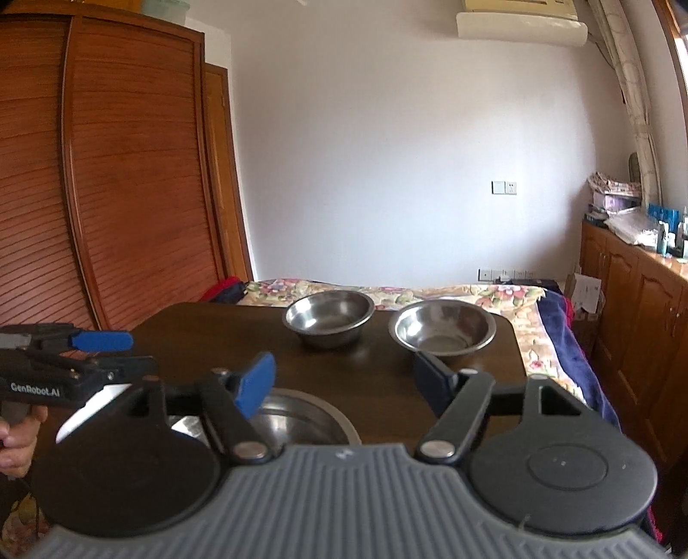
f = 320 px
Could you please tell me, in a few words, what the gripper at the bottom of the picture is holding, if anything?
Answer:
Nothing that can be seen
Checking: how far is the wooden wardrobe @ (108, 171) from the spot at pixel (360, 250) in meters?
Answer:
1.74 meters
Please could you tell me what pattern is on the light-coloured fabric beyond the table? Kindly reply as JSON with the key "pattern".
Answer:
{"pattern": "floral"}
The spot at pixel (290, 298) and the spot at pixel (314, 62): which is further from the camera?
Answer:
the spot at pixel (314, 62)
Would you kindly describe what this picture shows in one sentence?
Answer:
A black gripper with blue tips is in front of a dark brown table with shiny metal bowls on it, in a white-walled room with wooden furniture, while a hand and another gripper are visible at the left.
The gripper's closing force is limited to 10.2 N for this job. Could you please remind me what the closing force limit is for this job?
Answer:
The closing force limit is 10.2 N.
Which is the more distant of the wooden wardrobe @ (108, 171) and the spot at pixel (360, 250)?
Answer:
the spot at pixel (360, 250)
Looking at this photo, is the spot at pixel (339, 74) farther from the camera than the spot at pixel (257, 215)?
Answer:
no
